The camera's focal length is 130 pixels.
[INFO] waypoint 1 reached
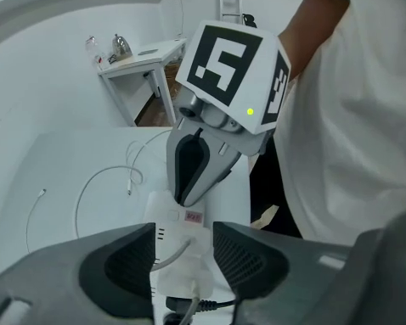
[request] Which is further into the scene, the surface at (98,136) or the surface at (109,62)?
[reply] The surface at (109,62)
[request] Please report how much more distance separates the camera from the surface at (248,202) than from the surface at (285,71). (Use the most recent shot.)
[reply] 11.5 cm
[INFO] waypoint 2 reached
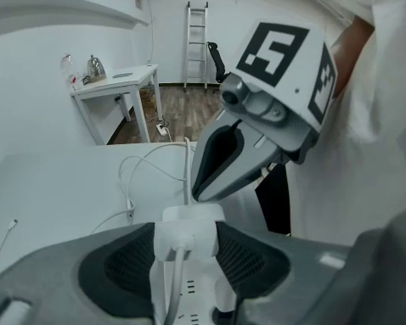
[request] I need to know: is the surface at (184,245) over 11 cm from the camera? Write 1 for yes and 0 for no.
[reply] 0
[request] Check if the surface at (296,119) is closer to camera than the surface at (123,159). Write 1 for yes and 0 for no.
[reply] 1
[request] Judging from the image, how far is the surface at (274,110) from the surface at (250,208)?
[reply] 18.4 cm
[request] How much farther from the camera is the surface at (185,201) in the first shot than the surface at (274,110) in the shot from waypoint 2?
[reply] 6.2 cm
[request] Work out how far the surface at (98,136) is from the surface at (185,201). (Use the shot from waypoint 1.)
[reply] 36.1 cm
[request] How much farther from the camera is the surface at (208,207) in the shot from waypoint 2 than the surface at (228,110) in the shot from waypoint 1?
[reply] 7.4 cm
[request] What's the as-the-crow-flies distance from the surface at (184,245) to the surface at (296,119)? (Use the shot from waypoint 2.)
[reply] 13.0 cm
